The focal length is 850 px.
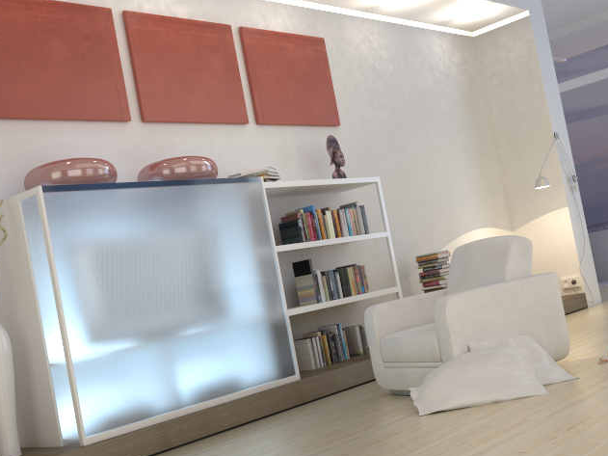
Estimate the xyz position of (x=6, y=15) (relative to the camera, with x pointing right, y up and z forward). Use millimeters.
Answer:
(-1839, 1310, 5382)

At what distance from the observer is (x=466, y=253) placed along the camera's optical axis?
5.50 meters

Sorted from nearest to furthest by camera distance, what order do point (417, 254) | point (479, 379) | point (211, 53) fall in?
1. point (479, 379)
2. point (211, 53)
3. point (417, 254)

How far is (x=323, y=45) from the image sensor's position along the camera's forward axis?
298 inches

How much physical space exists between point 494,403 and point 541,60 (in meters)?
5.72

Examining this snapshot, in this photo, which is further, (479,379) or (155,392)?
(155,392)

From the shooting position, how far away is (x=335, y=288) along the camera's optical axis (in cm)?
657

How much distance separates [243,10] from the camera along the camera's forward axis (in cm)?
698

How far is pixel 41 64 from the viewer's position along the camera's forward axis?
5499 mm

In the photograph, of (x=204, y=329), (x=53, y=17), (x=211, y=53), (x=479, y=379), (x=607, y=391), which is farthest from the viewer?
(x=211, y=53)

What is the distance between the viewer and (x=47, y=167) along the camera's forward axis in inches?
193

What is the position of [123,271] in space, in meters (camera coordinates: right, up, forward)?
(-1.02, -0.25, 4.88)

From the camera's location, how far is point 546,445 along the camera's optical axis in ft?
10.6

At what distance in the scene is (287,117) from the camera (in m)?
7.07

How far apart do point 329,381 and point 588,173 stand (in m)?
10.8

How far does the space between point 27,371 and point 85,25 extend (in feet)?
7.75

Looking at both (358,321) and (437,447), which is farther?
(358,321)

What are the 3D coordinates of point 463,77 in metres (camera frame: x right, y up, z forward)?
(1.74, 1.64, 9.29)

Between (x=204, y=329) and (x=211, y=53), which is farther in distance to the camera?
(x=211, y=53)

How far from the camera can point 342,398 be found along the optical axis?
18.4 ft

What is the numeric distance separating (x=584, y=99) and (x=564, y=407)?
12.5m

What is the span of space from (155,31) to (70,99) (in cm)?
96

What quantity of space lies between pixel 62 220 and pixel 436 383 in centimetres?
219
